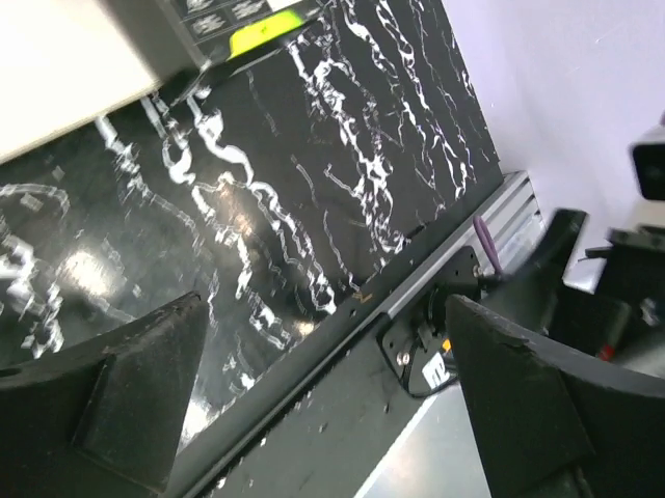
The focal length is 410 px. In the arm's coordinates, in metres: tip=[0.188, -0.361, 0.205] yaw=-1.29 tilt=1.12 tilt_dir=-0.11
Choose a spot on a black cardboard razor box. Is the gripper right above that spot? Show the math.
Black cardboard razor box: at (192, 42)
Where the gripper would land: (167, 301)
Offset right in the picture ≈ -0.031 m (as if seen from straight overhead; perspective puts the point's pixel right of the landing spot)
Offset up in the picture ≈ 0.132 m
Picture right, in the arm's axes = (cos(yaw), sin(yaw)) = (cos(-1.29), sin(-1.29)) = (0.277, -0.961)
Picture up, in the arm's axes = (-sin(yaw), cos(yaw)) = (0.961, 0.277)
Move = offset right × picture right + offset up × picture up = -0.031 × (0.277, -0.961) + 0.132 × (0.961, 0.277) = (0.118, 0.066) m
New position = tip + move = (0.188, -0.361) + (0.118, 0.066) = (0.306, -0.295) m
Length of the move = √(0.118² + 0.066²) = 0.135 m
Lined up (within 0.02 m)? 0.135 ≥ 0.02, so no
